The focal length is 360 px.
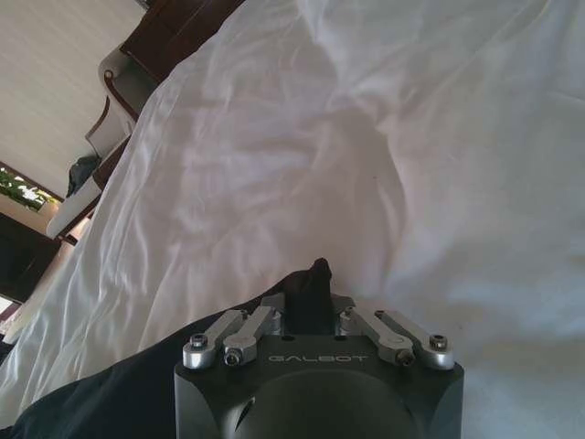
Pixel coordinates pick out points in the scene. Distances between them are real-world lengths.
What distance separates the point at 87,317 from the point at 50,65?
3642mm

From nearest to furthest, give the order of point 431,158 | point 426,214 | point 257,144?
point 426,214
point 431,158
point 257,144

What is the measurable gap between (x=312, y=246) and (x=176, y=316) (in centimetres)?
15.6

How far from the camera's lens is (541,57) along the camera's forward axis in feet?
0.68

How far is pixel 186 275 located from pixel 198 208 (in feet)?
0.37

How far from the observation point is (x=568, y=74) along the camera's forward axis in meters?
0.19

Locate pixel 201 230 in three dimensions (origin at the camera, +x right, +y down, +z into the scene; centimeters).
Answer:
(-10.0, 0.9, 41.4)

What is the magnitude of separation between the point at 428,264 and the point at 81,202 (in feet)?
12.32

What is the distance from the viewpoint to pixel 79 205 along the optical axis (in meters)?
3.36

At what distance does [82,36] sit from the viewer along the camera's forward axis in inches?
120.76

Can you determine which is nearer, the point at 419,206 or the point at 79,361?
the point at 419,206

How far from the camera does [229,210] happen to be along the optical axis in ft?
1.30

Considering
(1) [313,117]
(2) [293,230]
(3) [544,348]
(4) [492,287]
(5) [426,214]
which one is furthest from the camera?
(1) [313,117]

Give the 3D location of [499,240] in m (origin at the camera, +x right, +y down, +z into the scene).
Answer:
(0.099, 0.009, 0.166)

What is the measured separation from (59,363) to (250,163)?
1.165 ft

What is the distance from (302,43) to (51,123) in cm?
390.3

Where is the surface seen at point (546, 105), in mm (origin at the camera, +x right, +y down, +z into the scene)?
(136, -62, 188)

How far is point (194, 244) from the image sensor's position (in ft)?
1.31

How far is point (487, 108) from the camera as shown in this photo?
215 millimetres

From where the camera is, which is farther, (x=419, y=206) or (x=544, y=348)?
(x=419, y=206)

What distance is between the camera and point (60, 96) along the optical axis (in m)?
3.38

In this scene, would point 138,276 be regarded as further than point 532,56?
Yes

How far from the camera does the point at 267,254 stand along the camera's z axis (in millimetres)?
298
